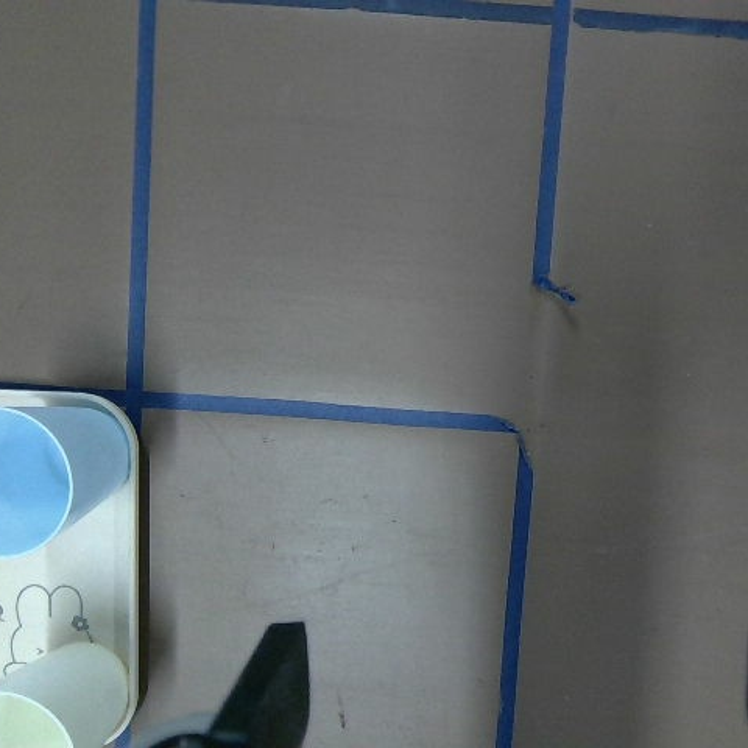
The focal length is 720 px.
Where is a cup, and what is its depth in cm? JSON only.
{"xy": [30, 490], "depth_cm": 42.0}
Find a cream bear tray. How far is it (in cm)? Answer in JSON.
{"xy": [58, 596], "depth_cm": 45.2}
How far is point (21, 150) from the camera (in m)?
0.425
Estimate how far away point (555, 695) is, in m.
0.452
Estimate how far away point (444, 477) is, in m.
0.440
